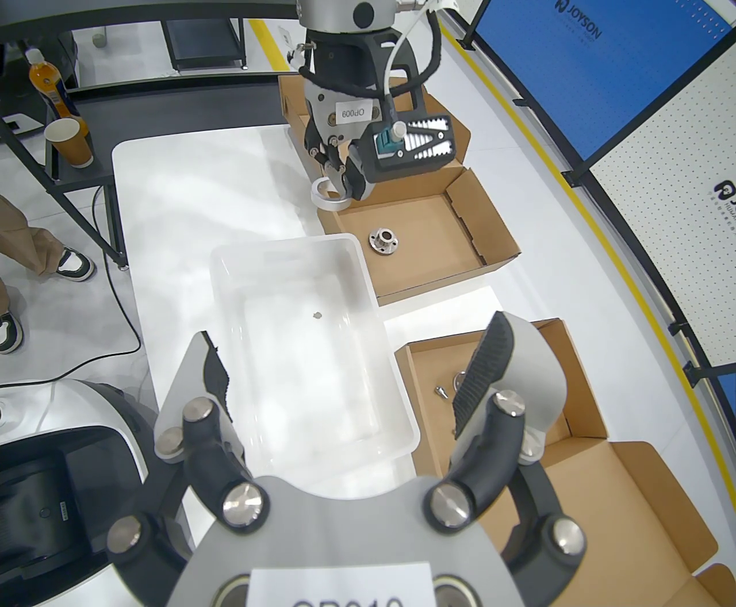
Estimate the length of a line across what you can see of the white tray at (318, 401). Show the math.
Actual size ≈ 31.2 cm
Edge pixels: (267, 241), (341, 473)
Size in the image = √((341 − 267)² + (473 − 241)²) = 244 px
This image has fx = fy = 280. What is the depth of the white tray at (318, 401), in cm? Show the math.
Distance = focal length × actual size ÷ size in the image = 280 × 31.2 ÷ 244 = 35.8 cm
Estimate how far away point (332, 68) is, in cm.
21.1
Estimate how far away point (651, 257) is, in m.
1.550
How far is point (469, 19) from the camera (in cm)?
187.2
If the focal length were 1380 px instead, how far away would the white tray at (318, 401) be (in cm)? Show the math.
Distance = focal length × actual size ÷ size in the image = 1380 × 31.2 ÷ 244 = 176.5 cm
